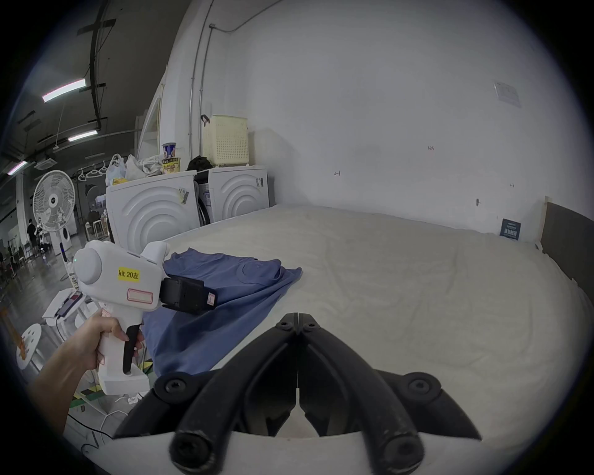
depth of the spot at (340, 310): 12.1 inches.
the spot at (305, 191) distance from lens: 55.3 inches.
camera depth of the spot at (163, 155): 32.8 inches.
